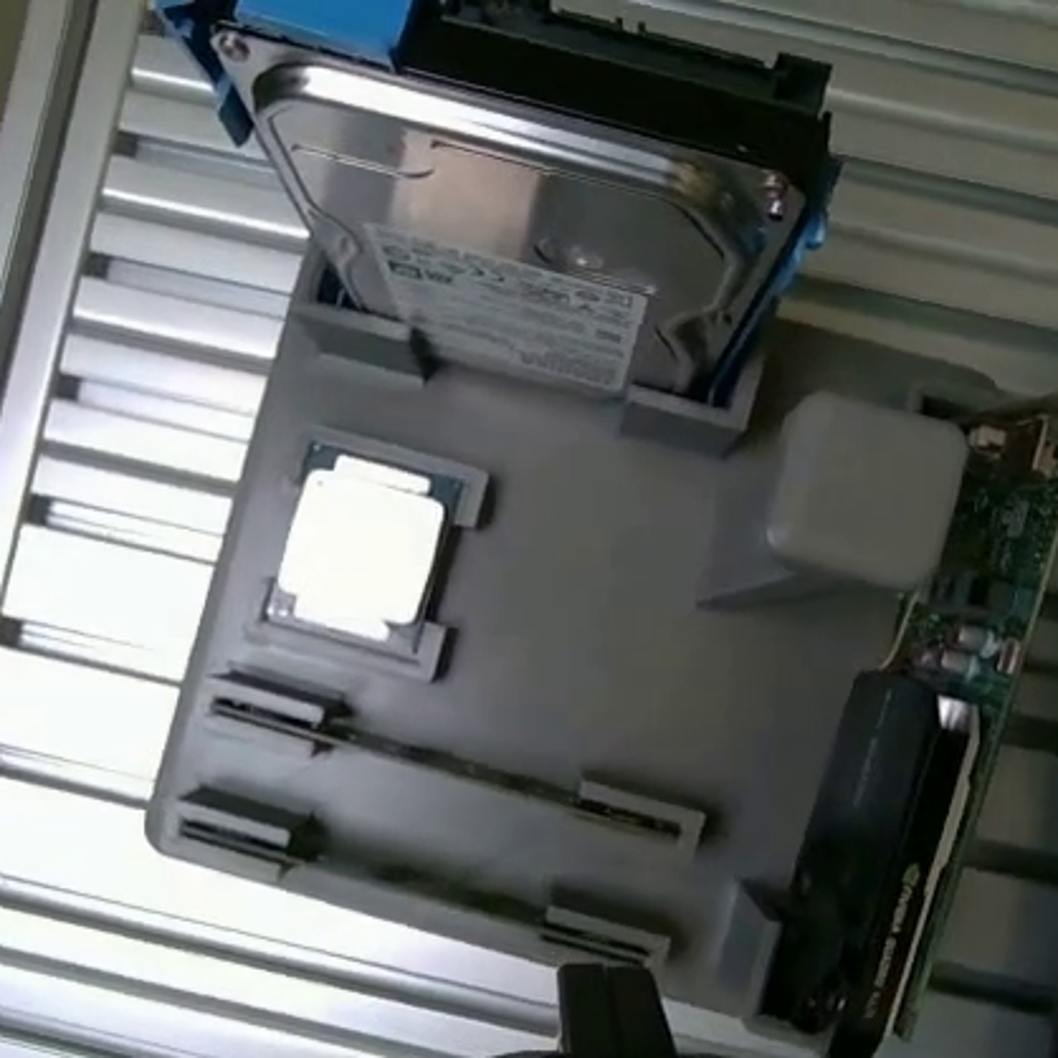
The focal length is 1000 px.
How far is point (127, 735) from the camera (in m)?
0.311
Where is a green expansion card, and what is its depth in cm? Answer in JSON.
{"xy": [965, 626], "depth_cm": 23.3}
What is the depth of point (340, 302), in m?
0.282
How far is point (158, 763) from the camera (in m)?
0.310
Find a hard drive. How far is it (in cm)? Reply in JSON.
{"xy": [575, 201], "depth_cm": 17.3}
